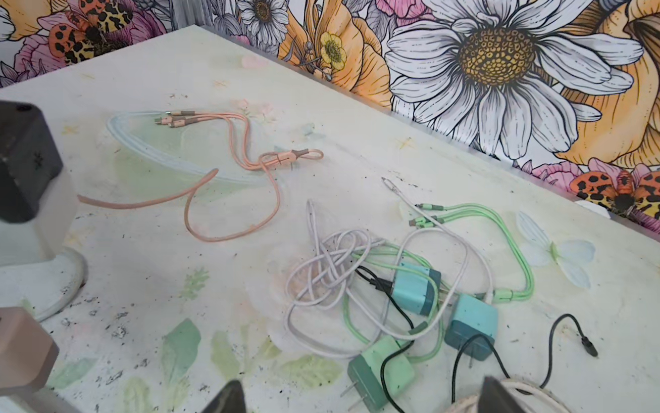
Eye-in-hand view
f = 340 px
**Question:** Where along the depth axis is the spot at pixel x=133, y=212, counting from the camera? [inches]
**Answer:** Maybe 16.0 inches.

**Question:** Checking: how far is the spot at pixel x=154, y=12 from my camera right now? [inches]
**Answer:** 28.7 inches, roughly.

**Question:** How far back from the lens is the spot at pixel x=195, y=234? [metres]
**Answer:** About 0.391 metres.

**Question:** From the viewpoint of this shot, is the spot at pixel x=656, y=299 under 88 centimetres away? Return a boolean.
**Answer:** True

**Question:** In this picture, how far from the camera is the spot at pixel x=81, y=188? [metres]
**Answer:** Around 0.425 metres.

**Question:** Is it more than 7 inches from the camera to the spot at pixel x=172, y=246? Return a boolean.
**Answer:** True

